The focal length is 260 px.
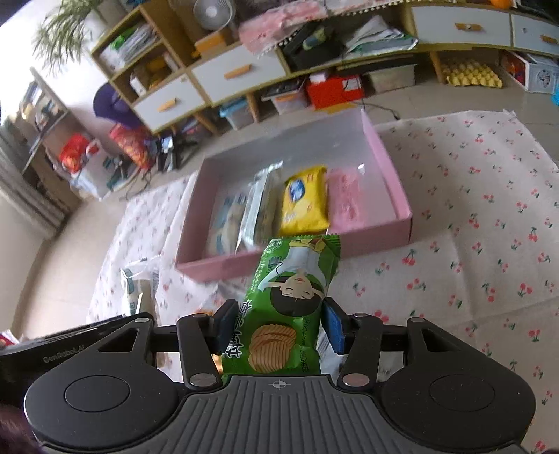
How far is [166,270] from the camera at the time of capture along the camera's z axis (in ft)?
1.15

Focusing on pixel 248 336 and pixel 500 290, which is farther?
pixel 500 290

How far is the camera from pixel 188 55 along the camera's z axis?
87.5 cm

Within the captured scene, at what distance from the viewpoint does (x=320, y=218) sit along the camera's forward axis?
25.3 cm

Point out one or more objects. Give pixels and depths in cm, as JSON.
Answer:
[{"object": "green chip packet", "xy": [291, 307], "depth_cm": 11.8}]

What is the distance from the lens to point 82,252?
52.49 inches

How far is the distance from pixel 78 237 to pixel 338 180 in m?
1.96

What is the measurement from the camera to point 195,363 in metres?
0.06

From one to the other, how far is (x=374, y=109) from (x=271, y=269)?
97.1 centimetres

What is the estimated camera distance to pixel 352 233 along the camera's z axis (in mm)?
220

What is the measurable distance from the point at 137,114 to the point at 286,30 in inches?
32.55

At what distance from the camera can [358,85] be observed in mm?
884

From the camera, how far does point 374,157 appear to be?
1.021 feet

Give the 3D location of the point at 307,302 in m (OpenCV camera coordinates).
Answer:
(0.013, 0.029, 0.119)

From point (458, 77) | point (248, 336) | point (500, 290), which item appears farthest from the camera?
point (458, 77)

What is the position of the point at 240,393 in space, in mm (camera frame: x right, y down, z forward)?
(-9, 35, 52)

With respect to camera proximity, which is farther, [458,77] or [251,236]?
[458,77]

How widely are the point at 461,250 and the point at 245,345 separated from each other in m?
0.22
